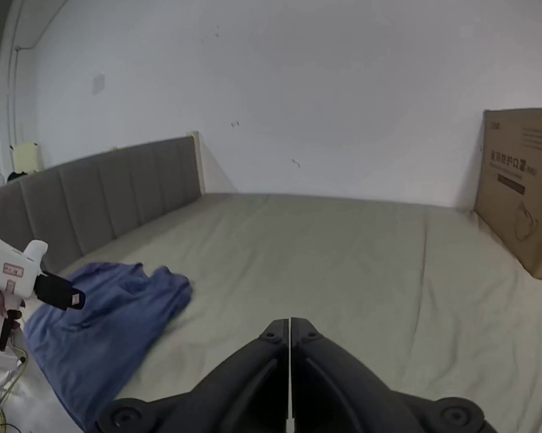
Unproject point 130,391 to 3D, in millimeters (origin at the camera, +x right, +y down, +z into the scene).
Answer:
(-229, 272, 263)

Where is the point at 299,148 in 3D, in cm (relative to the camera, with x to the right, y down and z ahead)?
(13.6, -33.6, 113.2)

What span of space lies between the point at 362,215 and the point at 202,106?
1.051 metres

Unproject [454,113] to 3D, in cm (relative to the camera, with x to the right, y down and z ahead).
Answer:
(81.7, -48.2, 78.6)

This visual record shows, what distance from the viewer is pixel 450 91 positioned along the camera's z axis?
758 millimetres

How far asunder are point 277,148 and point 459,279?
3.224 feet

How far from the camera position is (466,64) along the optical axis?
0.668 metres

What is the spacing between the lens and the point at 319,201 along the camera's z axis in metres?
1.081

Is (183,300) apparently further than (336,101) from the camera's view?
No

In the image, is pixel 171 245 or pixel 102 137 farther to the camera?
pixel 102 137

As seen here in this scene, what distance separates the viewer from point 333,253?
0.632m

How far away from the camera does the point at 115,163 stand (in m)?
0.827

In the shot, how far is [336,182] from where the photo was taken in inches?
44.21

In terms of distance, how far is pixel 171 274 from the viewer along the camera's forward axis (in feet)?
1.839

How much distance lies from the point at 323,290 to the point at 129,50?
199.3 centimetres

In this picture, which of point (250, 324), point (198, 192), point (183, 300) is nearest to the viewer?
point (250, 324)

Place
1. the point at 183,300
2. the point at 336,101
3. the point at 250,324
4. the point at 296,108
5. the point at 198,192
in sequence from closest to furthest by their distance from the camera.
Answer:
the point at 250,324 → the point at 183,300 → the point at 336,101 → the point at 296,108 → the point at 198,192

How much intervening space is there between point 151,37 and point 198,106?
0.715m

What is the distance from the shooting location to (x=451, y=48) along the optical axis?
0.673m

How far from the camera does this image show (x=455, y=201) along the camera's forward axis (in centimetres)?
91.5

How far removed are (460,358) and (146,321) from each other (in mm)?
595

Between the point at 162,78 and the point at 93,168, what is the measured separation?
88.6cm

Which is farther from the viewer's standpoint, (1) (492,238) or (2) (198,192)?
(2) (198,192)
